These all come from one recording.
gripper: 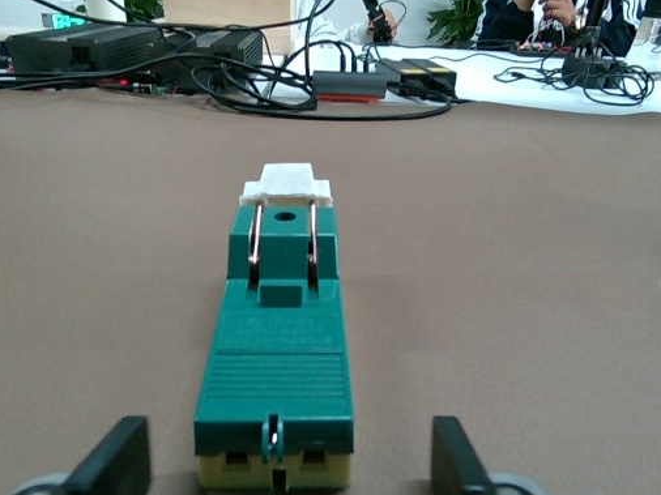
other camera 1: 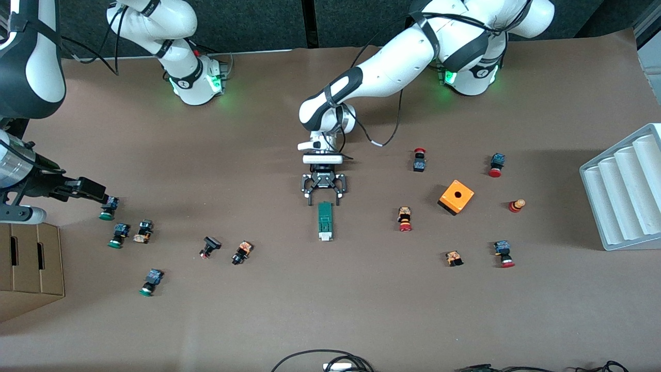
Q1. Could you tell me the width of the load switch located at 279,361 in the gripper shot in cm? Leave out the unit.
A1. 4.3

